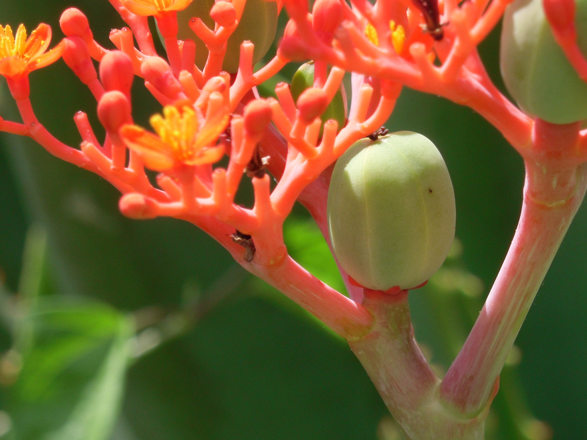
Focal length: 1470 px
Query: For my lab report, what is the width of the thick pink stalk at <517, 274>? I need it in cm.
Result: 0.4 centimetres
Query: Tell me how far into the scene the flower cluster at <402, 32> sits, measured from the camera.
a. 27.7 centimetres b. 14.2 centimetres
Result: b.
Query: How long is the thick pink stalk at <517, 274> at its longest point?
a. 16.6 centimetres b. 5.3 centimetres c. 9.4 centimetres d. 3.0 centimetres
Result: d.
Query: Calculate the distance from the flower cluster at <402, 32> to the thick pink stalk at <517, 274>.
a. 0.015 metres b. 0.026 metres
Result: b.
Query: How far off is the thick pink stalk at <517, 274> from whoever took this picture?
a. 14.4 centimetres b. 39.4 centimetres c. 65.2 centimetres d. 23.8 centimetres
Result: a.
